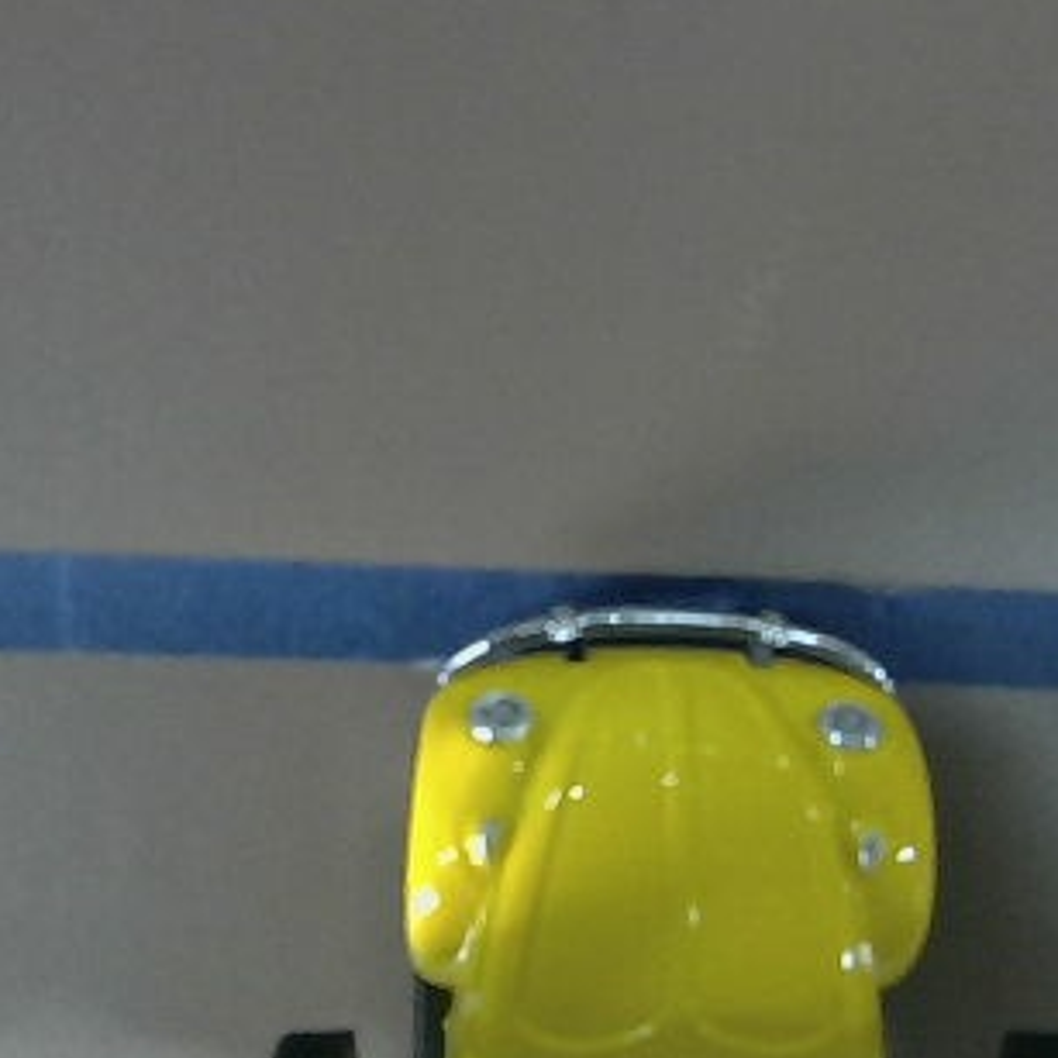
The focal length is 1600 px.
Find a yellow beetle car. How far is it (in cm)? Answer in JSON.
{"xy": [666, 877], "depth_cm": 13.5}
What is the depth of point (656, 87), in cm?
15.3
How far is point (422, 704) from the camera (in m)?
0.161
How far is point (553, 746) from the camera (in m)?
0.140
